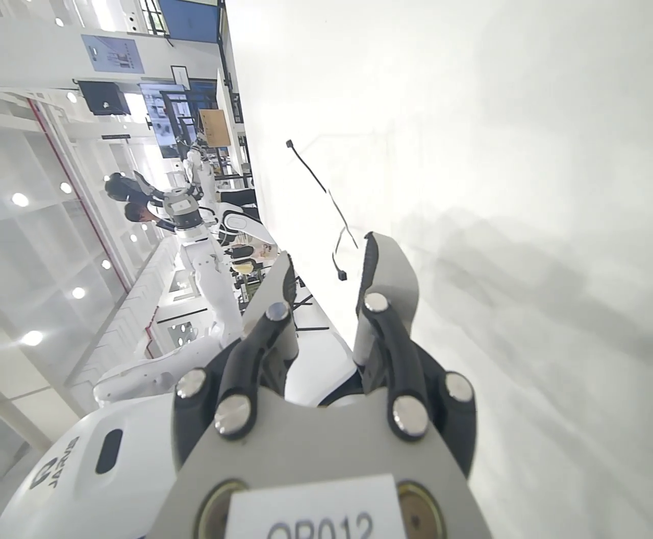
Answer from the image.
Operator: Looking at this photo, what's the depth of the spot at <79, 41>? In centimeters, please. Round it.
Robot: 276
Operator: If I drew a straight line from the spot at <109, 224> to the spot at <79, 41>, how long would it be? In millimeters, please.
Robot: 3627
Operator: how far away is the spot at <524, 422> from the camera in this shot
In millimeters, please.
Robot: 100
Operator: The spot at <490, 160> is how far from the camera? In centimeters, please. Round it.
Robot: 9
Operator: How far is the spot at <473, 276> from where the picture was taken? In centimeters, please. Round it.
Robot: 11
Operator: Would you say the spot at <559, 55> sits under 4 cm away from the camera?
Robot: no
